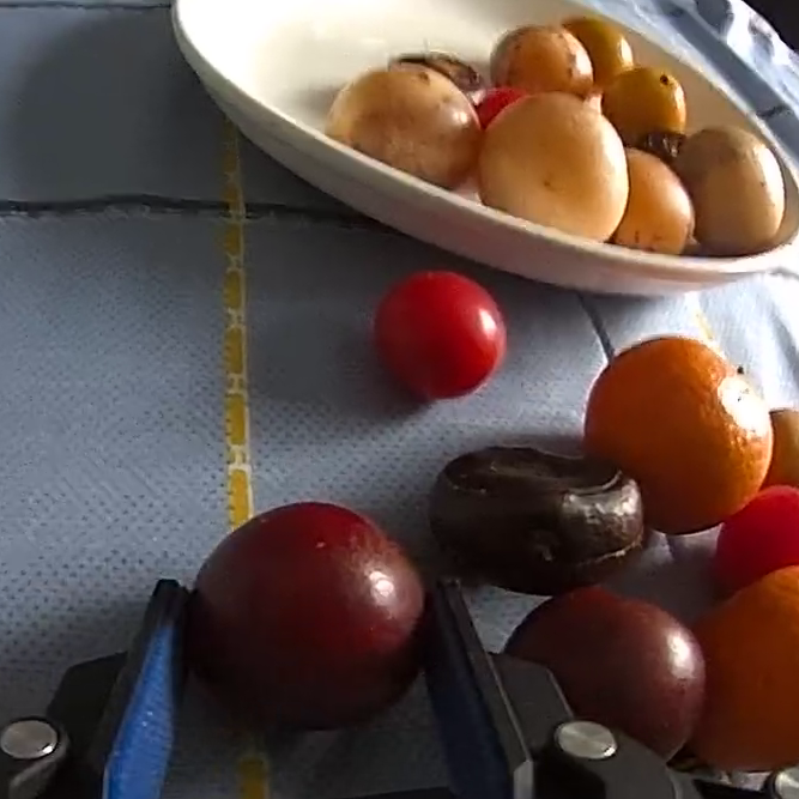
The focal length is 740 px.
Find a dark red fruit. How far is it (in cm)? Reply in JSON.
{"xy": [304, 606], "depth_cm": 10.7}
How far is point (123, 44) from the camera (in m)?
0.277
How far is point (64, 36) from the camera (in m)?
0.278
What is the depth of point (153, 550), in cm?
14.6
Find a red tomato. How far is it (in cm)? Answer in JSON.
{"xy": [437, 326], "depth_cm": 16.4}
